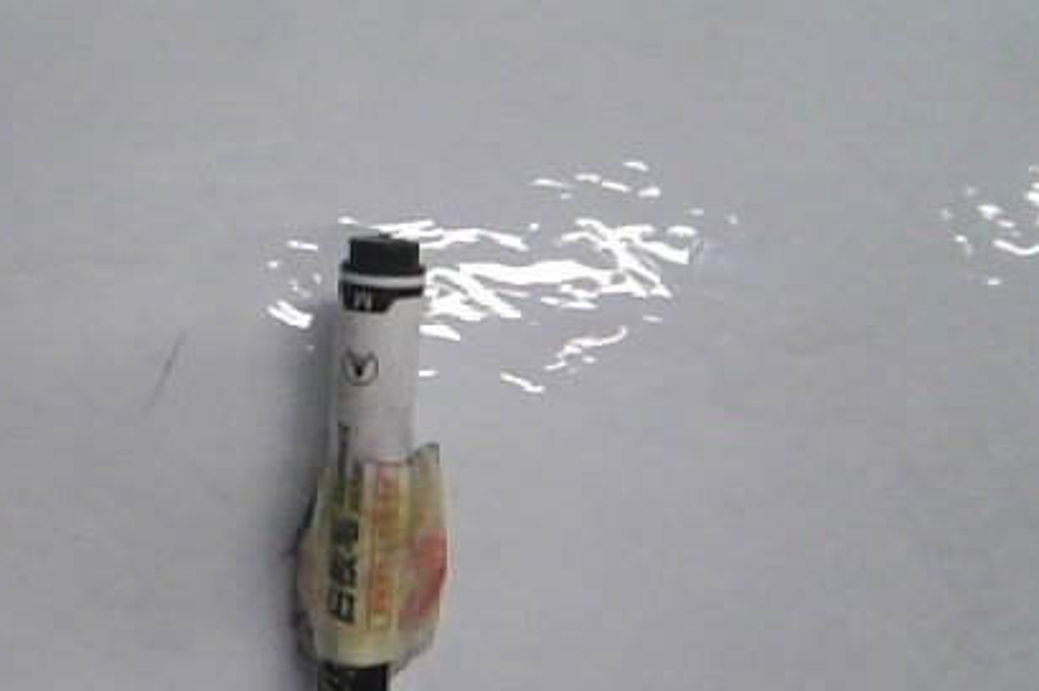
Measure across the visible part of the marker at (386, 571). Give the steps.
Real size ≈ 2.7 cm
Endpoints: (301, 571), (443, 571)
Size in pixels = 443 - 301 = 142 px
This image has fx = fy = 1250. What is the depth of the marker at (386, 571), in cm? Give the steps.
Distance from the camera = focal length · real size / size in pixels = 1250 · 2.7 / 142 = 23.8 cm
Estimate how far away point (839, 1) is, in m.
0.24
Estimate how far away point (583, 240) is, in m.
0.24
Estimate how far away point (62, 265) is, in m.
0.23
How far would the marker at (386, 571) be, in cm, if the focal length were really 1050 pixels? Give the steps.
Distance from the camera = focal length · real size / size in pixels = 1050 · 2.7 / 142 = 20.0 cm
